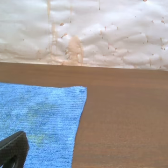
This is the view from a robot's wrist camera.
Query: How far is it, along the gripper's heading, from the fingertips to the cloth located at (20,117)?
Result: ~19.5 centimetres
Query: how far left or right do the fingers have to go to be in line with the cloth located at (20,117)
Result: 19.0 centimetres left
